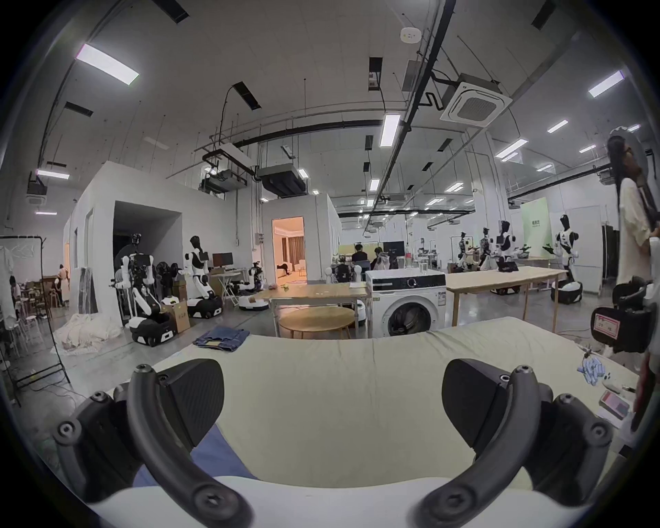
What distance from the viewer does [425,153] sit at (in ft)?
22.377

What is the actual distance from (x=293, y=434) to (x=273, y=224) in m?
6.649

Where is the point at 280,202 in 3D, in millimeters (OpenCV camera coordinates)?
(-1718, -2145, 6421)

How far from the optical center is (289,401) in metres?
0.516

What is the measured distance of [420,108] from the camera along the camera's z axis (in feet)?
13.338

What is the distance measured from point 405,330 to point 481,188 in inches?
241.53

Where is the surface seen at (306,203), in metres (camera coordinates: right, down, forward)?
(-0.792, -2.060, 6.342)

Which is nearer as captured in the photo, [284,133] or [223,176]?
[284,133]

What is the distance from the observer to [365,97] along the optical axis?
12.629ft

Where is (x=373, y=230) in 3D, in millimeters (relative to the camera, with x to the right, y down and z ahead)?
(1805, -1434, 8006)

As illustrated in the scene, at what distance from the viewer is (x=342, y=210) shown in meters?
8.473

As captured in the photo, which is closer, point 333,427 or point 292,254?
point 333,427

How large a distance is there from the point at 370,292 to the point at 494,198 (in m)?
6.473

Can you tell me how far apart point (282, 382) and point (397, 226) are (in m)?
8.114

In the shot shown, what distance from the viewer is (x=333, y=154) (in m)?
7.203

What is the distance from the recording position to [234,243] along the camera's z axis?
5823 millimetres

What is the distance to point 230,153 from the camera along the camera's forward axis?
342.7 centimetres

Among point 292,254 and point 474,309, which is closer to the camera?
point 474,309

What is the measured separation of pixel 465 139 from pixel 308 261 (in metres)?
7.212

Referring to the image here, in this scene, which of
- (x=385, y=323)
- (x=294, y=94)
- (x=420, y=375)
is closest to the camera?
(x=420, y=375)

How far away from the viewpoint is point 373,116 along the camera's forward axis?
437.5 centimetres

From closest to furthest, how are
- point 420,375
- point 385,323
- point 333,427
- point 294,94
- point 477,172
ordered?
point 333,427 < point 420,375 < point 385,323 < point 294,94 < point 477,172

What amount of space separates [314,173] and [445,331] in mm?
8716
